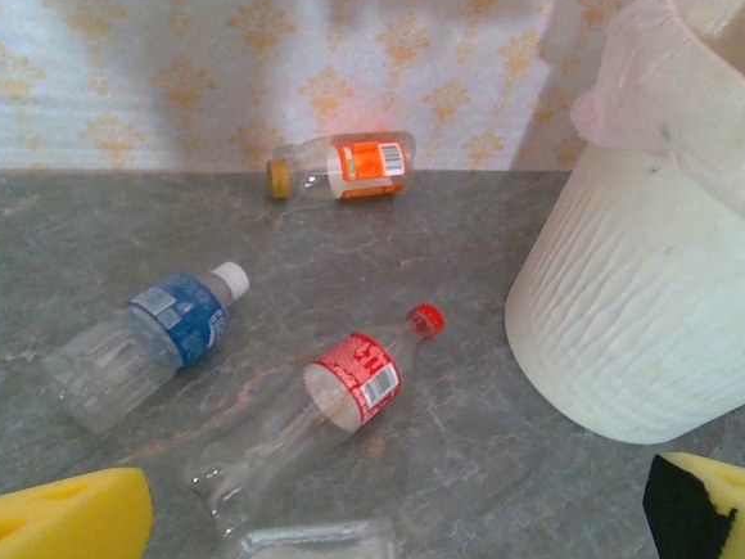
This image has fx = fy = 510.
the blue-labelled bottle width estimate - 6.2 cm
the blue-labelled bottle max extent - 16.1 cm
the blue-labelled bottle depth value - 35.0 cm
